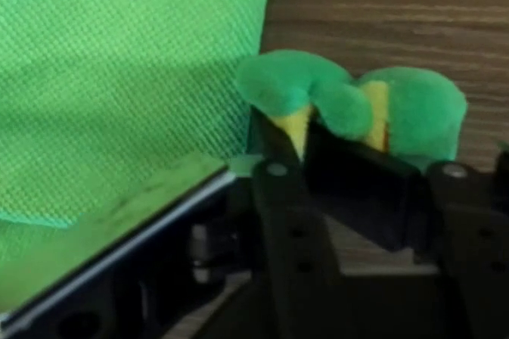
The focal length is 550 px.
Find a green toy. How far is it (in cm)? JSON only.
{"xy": [397, 109], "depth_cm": 14.6}
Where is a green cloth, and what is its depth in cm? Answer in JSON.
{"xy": [44, 75], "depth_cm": 16.7}
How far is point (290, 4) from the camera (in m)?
0.179
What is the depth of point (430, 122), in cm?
14.3
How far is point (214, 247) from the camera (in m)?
0.112
